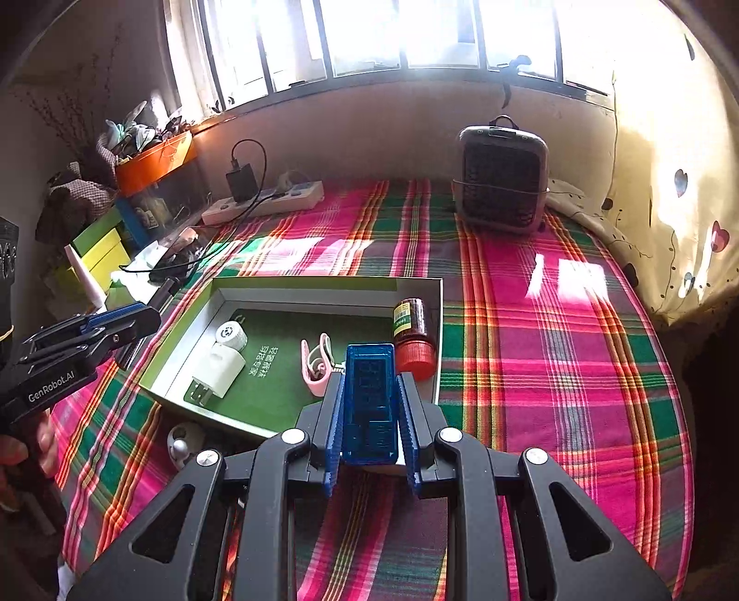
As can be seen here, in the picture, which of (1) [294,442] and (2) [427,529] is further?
(2) [427,529]

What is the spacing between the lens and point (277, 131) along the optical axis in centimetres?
49.3

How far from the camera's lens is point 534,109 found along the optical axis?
334 millimetres

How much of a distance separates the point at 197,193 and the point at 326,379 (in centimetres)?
68.7

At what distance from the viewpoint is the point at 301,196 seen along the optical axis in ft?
1.468

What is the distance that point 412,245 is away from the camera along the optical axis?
333 mm

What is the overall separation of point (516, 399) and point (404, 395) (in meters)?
0.128

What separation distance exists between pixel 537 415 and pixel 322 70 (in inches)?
24.92

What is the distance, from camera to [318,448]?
0.071 meters

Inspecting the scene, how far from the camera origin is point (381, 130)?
45.1cm

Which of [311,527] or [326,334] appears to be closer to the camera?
[311,527]

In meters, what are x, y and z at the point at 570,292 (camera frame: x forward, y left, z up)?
(0.243, -0.213, 0.018)

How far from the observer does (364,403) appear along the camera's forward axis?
0.112m

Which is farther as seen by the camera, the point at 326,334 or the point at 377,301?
the point at 377,301

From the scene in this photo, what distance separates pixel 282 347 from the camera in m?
0.244

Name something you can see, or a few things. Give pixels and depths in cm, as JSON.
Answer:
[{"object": "white power strip", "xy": [270, 204], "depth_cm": 46.2}, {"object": "looped pink clip", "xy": [317, 365], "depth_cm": 20.9}, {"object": "brown bottle", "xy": [411, 332], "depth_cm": 19.5}, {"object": "box", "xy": [296, 288], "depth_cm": 26.5}, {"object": "white square charger", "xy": [217, 372], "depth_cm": 20.6}, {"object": "rounded grilled heater", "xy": [504, 180], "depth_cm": 28.2}]

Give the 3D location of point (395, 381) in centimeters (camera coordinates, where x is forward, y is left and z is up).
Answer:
(11.5, -1.2, -3.0)

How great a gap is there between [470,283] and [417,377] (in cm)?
13.1
